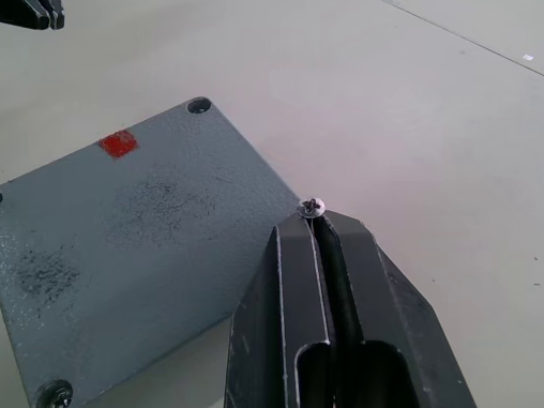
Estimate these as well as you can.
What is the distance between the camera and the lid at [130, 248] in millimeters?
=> 110
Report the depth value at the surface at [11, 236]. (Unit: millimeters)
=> 114
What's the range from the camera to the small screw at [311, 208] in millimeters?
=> 102
